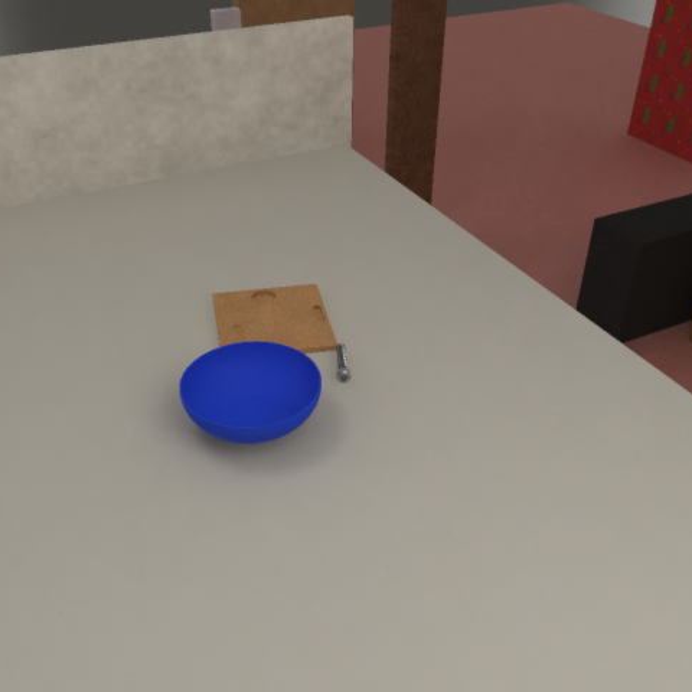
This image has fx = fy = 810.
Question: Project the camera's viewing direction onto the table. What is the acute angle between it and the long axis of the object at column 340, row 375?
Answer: 4°

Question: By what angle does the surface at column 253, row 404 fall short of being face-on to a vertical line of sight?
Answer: 0°

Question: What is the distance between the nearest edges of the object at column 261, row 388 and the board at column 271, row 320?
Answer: 57 millimetres

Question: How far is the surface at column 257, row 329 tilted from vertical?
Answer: 90°

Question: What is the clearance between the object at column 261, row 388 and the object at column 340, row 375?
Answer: 55 millimetres

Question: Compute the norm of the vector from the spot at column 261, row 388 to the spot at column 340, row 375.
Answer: 104 millimetres

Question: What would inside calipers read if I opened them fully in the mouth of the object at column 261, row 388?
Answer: 164 millimetres

